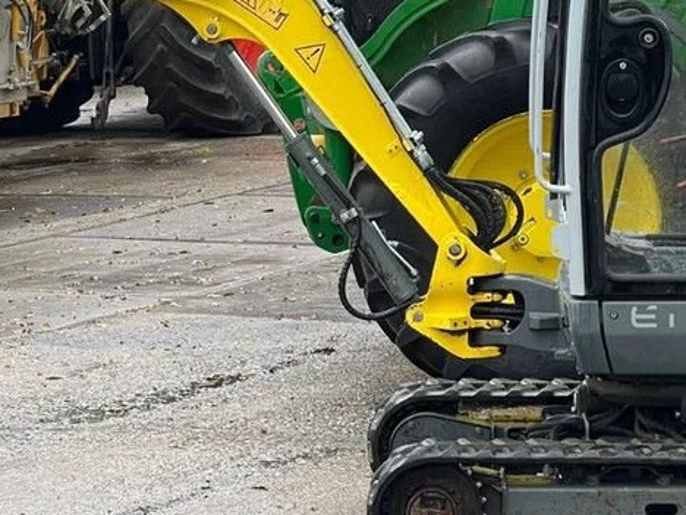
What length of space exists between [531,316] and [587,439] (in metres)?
0.60

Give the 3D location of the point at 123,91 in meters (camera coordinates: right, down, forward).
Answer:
(-2.12, -1.61, 20.80)

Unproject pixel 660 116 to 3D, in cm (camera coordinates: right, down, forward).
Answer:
(81, -36, 545)

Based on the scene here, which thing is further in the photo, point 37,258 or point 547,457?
point 37,258

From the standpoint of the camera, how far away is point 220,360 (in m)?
8.44

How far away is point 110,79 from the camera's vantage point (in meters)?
16.0

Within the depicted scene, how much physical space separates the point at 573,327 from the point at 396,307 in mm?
862

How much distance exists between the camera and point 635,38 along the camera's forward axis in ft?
17.8

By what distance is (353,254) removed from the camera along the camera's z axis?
22.2ft

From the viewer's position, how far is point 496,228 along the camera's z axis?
6352mm

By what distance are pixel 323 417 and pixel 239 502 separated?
1.09m

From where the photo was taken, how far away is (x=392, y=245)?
6.64 metres

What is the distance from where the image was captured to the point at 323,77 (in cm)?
605

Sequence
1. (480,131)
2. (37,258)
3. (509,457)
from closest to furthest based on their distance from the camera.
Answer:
1. (509,457)
2. (480,131)
3. (37,258)

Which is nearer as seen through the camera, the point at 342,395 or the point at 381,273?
the point at 381,273

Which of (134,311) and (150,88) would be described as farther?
(150,88)

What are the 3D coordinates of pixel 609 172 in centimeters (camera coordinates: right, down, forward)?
(69, -22, 550)

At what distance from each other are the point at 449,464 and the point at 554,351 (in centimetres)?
97

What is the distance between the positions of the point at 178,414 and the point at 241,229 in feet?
14.1

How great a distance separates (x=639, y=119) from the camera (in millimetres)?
5452

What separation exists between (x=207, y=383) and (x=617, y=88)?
2.98 metres

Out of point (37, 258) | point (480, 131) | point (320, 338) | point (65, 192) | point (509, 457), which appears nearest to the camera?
point (509, 457)

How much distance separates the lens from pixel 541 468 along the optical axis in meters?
5.51
